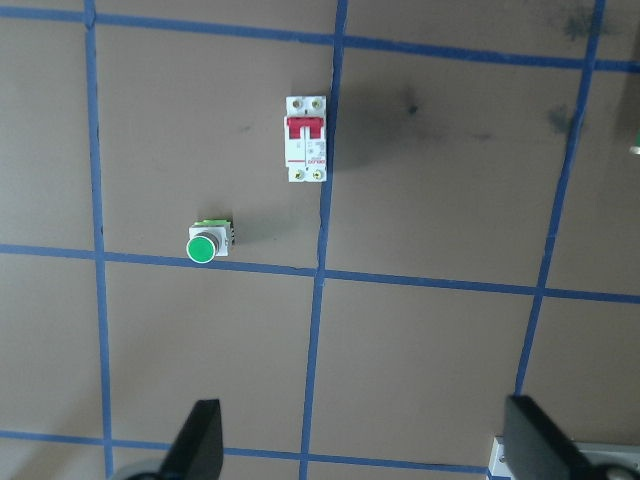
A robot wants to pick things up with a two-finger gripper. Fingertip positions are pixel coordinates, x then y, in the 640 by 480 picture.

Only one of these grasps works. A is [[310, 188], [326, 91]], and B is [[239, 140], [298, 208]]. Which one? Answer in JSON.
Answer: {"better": "A", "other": "misses"}

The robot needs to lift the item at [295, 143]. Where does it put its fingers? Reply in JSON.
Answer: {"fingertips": [[276, 140], [336, 140]]}

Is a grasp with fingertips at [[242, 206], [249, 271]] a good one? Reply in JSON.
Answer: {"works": false, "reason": "misses"}

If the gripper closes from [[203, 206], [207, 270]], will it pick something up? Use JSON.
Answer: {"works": true}

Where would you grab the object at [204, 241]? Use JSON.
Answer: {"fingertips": [[208, 215], [211, 264]]}

